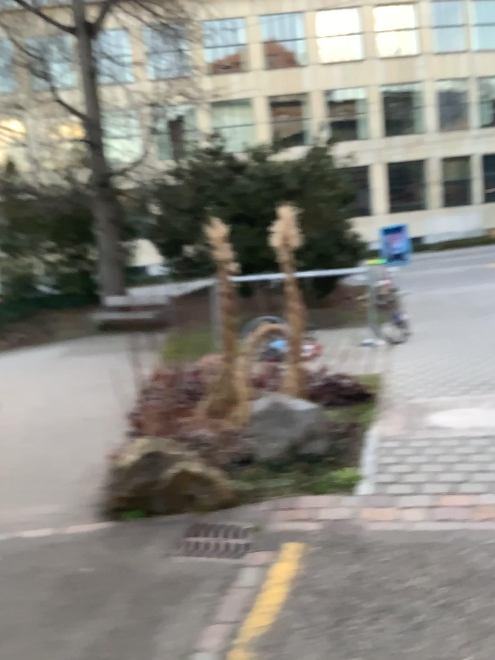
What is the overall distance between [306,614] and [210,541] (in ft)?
3.16

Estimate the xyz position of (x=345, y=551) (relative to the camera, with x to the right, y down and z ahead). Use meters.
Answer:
(0.48, 1.09, 3.49)

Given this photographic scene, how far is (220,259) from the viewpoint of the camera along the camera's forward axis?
16.1 feet

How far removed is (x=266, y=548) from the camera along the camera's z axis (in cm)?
363

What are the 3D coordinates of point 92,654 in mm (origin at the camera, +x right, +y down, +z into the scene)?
(-601, 1257, 2717)

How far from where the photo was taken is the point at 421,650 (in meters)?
2.55

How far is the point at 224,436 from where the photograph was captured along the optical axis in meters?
4.96

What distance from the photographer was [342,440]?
4865 mm

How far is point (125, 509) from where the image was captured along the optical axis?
13.9ft

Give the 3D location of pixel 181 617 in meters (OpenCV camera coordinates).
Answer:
(-0.28, 1.21, 2.96)

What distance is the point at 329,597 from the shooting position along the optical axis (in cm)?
302

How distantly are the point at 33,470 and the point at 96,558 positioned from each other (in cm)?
141

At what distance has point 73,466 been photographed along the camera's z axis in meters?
4.89

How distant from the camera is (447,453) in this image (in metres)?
4.64
